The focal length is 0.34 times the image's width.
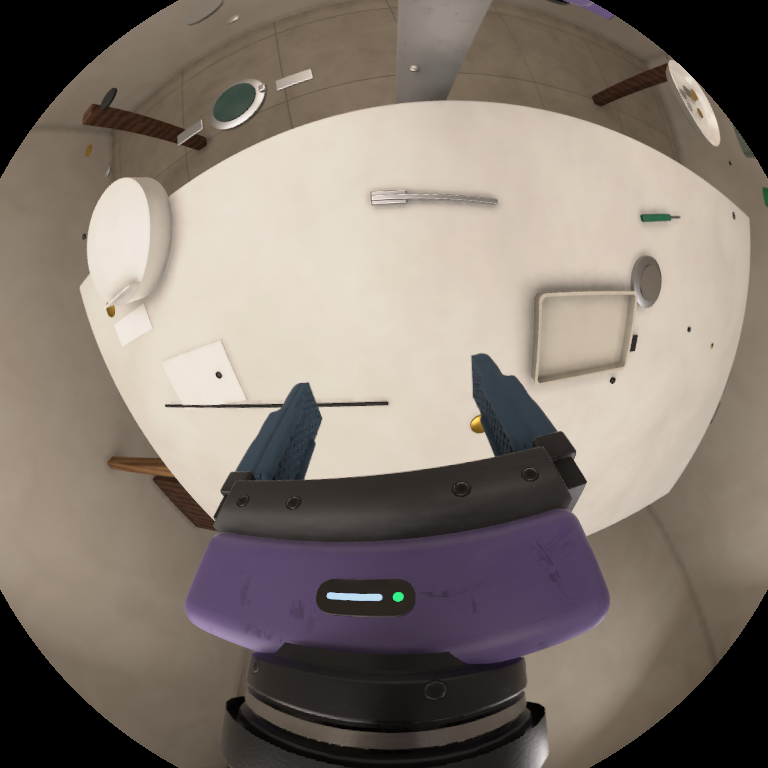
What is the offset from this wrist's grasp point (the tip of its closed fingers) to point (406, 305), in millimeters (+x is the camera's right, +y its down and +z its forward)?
(29, -120, 225)

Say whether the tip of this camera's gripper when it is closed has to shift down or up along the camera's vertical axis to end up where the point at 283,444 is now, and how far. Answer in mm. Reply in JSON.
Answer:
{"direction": "down", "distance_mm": 23}

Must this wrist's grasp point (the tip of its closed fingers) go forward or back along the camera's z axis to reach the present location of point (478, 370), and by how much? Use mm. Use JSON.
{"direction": "back", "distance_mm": 27}

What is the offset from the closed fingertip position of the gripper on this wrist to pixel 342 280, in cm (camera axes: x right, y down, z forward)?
(-6.5, -15.5, 20.8)

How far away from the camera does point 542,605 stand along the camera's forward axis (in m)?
0.028

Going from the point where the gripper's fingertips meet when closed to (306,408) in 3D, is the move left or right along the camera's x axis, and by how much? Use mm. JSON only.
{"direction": "left", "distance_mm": 48}

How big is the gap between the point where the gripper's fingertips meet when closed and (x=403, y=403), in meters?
0.314

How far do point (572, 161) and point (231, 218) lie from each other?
0.557m

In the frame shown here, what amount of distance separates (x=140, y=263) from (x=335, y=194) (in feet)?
1.151

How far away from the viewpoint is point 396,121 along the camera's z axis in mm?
236

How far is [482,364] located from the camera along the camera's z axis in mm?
129

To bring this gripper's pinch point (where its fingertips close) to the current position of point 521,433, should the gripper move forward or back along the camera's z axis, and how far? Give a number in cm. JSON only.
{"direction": "back", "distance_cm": 7.3}

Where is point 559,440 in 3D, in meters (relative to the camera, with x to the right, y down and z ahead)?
(0.057, 0.018, 0.071)

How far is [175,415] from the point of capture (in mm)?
505

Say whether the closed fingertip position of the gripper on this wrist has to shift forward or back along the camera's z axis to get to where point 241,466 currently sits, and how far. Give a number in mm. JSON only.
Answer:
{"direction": "back", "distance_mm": 61}

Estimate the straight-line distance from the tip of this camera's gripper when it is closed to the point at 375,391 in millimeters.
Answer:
301

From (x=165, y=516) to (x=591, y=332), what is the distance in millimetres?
2114

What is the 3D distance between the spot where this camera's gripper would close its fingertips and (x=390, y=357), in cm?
27.2

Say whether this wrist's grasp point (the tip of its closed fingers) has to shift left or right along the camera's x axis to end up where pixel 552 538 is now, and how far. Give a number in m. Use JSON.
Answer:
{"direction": "right", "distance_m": 0.029}

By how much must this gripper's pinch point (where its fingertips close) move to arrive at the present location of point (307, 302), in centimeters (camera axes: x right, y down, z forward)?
(-12.2, -12.8, 22.5)
